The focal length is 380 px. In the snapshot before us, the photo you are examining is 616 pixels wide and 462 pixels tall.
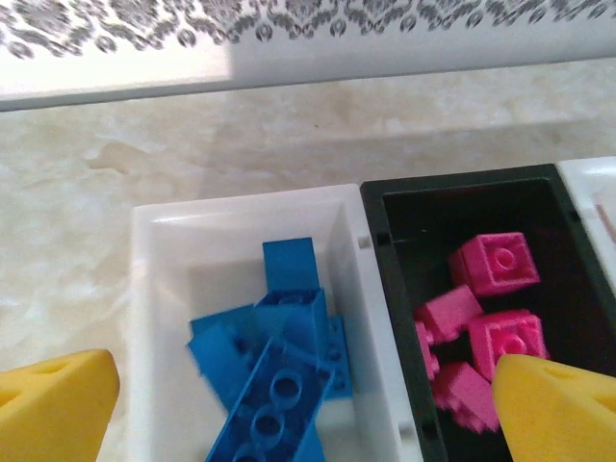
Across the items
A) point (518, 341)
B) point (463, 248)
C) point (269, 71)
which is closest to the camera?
point (518, 341)

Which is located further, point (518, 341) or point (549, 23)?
point (549, 23)

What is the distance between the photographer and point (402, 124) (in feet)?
1.060

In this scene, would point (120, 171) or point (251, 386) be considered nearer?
point (251, 386)

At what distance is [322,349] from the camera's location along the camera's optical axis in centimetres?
20.5

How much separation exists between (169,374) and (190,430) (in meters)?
0.055

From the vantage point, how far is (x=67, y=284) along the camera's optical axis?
0.837 ft

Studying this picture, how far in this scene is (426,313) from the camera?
230 millimetres

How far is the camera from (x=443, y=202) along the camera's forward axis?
22.1 centimetres

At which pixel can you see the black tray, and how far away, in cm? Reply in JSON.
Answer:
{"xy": [462, 192], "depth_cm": 21.5}

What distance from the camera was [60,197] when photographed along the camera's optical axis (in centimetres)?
27.9

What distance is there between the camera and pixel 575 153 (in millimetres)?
323

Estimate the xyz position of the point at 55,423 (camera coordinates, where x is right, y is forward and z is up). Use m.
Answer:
(-0.048, 0.072, -0.036)

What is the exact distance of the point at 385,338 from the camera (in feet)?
0.585

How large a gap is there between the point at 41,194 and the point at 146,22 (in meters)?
0.148

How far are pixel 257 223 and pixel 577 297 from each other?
0.181 metres

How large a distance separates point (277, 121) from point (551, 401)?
0.282m

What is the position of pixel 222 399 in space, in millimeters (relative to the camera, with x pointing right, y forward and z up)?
(-37, 175, -77)
